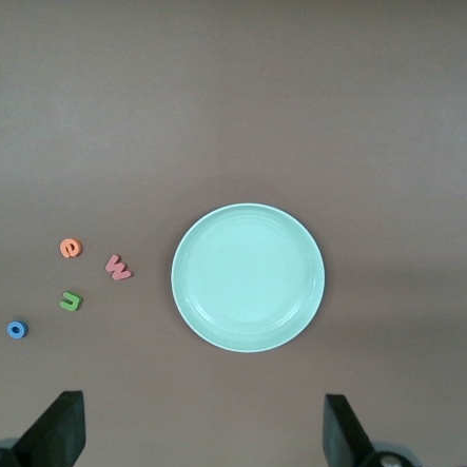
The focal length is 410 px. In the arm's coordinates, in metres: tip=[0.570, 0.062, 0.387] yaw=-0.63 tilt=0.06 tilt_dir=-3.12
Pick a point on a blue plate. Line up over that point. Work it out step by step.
Blue plate: at (247, 271)
Where the gripper would land: (236, 255)
Offset right in the picture ≈ 0.014 m
Offset up in the picture ≈ -0.021 m
Picture right, in the arm's axes = (cos(yaw), sin(yaw)) = (cos(-0.63), sin(-0.63)) = (0.808, -0.589)
Picture up, in the arm's axes = (-sin(yaw), cos(yaw)) = (0.589, 0.808)
Move = offset right · picture right + offset up · picture up = 0.014 · (0.808, -0.589) + (-0.021) · (0.589, 0.808) = (-0.001, -0.025) m
New position = tip + move = (0.570, 0.062) + (-0.001, -0.025) = (0.569, 0.037) m
Length of the move = √((-0.001)² + (-0.025)²) = 0.025 m
Lined up before moving (within 0.02 m)? 0.025 ≥ 0.02, so no
